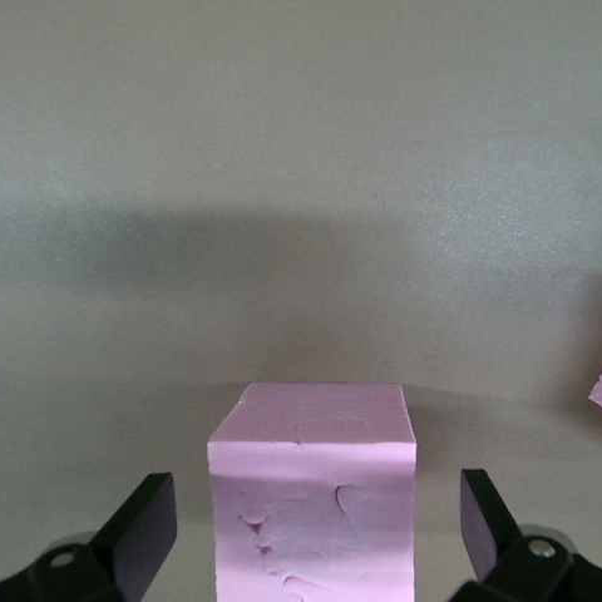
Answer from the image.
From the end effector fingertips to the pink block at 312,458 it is 2 cm.
